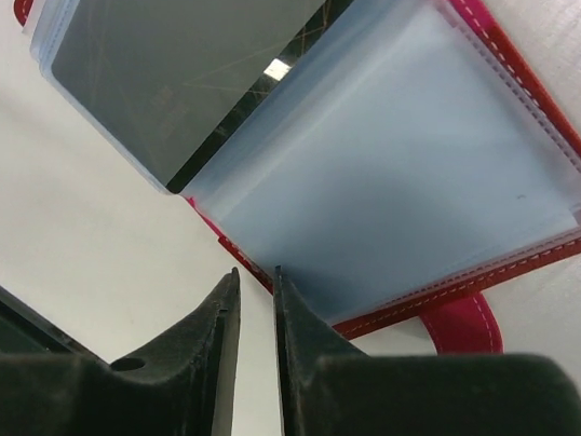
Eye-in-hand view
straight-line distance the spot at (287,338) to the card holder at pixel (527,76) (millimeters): 80
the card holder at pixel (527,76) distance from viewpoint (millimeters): 98
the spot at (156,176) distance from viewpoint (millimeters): 134
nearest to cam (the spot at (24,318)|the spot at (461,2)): spot at (461,2)
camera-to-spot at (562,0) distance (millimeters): 91
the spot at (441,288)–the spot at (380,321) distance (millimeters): 25
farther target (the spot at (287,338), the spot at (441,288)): spot at (441,288)
